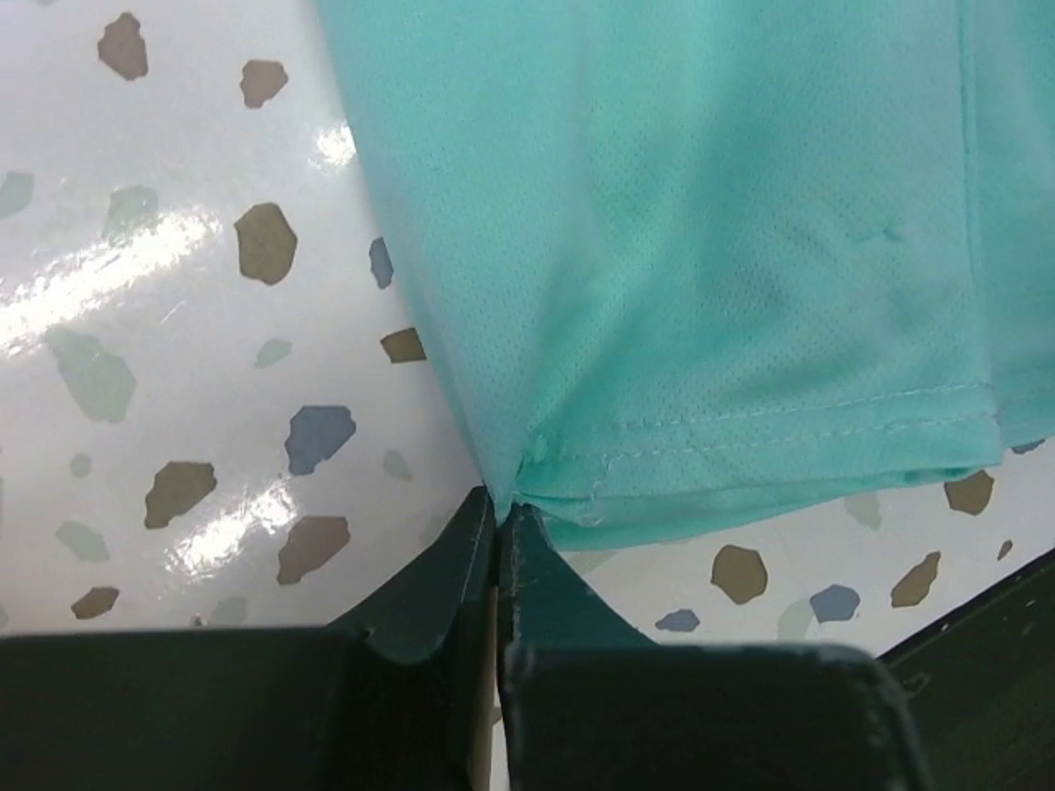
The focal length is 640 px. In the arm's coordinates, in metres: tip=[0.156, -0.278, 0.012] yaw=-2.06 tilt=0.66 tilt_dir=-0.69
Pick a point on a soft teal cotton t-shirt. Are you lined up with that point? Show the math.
Soft teal cotton t-shirt: at (722, 248)
Going straight down, the gripper lands at: (502, 506)
Offset right in the image ≈ 0.049 m
Offset up in the image ≈ 0.059 m
Image right, in the arm's axes = (cos(yaw), sin(yaw)) = (cos(-2.06), sin(-2.06)) = (-0.470, -0.883)
Image up, in the arm's axes = (-sin(yaw), cos(yaw)) = (0.883, -0.470)
Move = offset right × image right + offset up × image up = 0.049 × (-0.470, -0.883) + 0.059 × (0.883, -0.470) = (0.029, -0.071) m
Goal = tip + move = (0.156, -0.278) + (0.029, -0.071) = (0.185, -0.349) m
Distance to move = √(0.029² + (-0.071)²) = 0.077 m
Lined up (within 0.02 m)? 0.077 ≥ 0.02, so no
